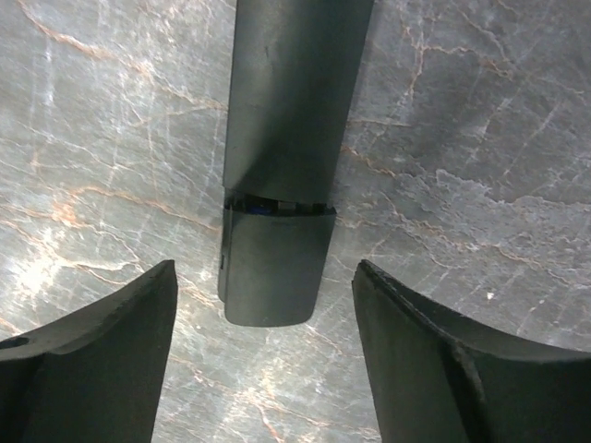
Of point (421, 281) and point (369, 158), the more remote from the camera is point (421, 281).
The segment joining point (421, 281) and the black remote control at pixel (291, 120) has a length of 8.8 cm.
Of the black remote control at pixel (291, 120) and point (135, 294), the more remote from the camera is the black remote control at pixel (291, 120).
Point (474, 94) sits 13.0 cm from the camera.
From where the picture was taken, point (471, 258) is about 16.0 cm away.
